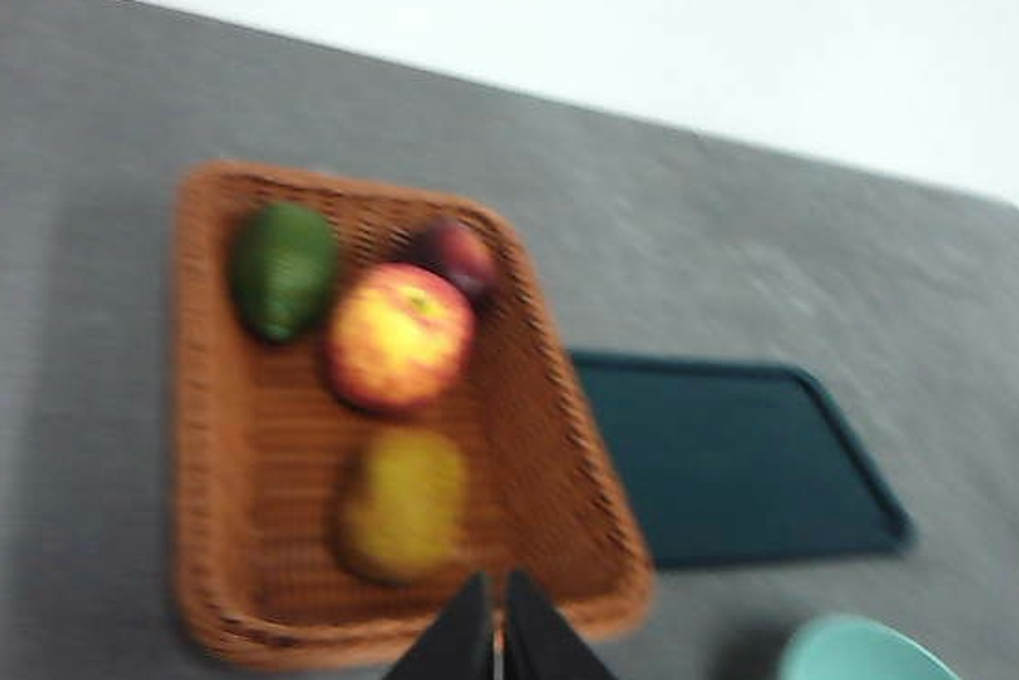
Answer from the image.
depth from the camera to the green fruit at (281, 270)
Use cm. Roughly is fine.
From where the picture was taken, the green fruit at (281, 270) is about 42 centimeters away.
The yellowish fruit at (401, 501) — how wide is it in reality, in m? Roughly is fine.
The span of the yellowish fruit at (401, 501) from edge to edge is 0.05 meters.
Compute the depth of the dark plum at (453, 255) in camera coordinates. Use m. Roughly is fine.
The estimated depth of the dark plum at (453, 255) from the camera is 0.46 meters.
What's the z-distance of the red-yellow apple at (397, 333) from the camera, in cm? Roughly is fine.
The red-yellow apple at (397, 333) lies at roughly 40 centimeters from the camera.
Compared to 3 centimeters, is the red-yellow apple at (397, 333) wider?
yes
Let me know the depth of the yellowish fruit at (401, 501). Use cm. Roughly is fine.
Measured from the camera, the yellowish fruit at (401, 501) is 35 centimeters away.
